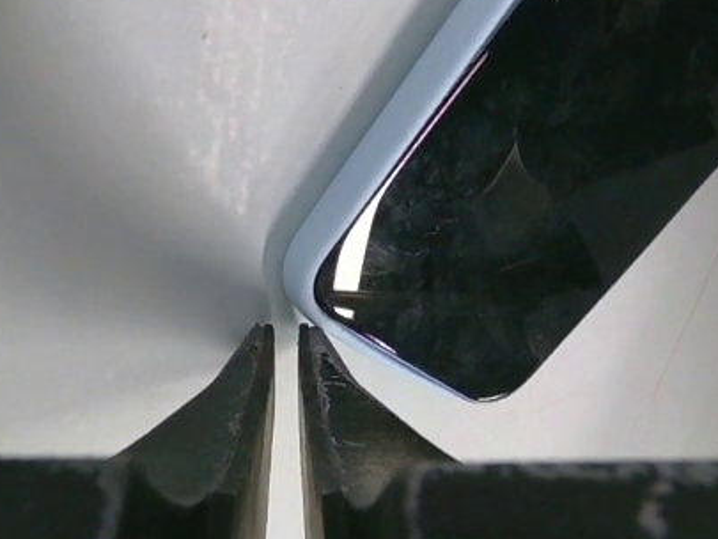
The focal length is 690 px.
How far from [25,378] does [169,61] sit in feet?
0.21

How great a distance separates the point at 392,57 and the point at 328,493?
9.5cm

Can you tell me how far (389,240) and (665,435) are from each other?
0.17 metres

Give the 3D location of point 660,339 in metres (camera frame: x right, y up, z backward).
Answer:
(0.096, -0.022, -0.232)

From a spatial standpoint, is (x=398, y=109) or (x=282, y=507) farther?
(x=282, y=507)

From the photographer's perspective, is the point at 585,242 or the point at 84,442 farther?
the point at 585,242

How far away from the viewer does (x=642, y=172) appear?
0.16 metres

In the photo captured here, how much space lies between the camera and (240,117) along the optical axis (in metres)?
0.12

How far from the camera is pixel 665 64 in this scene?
15.1 centimetres

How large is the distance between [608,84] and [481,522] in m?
0.13

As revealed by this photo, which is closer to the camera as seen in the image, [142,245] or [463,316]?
[142,245]

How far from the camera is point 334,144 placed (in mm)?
137

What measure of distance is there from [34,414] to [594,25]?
13.3cm

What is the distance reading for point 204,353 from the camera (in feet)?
0.47

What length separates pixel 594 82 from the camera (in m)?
0.14

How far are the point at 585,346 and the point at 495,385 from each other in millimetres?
47

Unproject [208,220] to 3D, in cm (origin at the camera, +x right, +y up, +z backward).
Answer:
(-2.9, 0.9, -13.0)

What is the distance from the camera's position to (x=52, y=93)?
106 mm

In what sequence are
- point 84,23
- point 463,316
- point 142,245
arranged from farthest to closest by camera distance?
point 463,316, point 142,245, point 84,23

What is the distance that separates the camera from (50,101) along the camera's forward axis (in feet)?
0.35

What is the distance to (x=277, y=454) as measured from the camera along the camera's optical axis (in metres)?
0.17

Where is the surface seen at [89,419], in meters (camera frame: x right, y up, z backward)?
(-0.055, -0.031, -0.137)

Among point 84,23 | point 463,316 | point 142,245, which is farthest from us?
point 463,316
